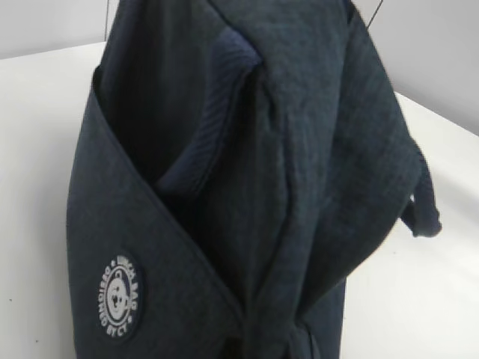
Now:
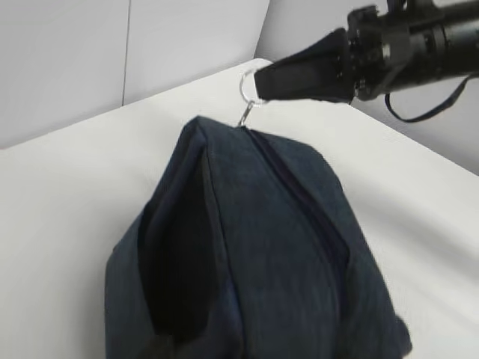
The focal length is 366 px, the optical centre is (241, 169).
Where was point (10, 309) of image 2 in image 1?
out of view
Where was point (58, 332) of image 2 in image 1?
out of view
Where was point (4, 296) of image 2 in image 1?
out of view
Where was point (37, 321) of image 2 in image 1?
out of view
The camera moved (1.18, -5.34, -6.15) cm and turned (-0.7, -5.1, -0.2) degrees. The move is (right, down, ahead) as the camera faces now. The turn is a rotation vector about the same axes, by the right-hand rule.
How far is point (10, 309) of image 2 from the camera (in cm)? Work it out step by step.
Match in image 1: out of view, so can't triangulate
Estimated depth: about 30.8 cm
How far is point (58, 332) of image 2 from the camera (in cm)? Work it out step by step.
Match in image 1: out of view, so can't triangulate
Estimated depth: about 31.2 cm
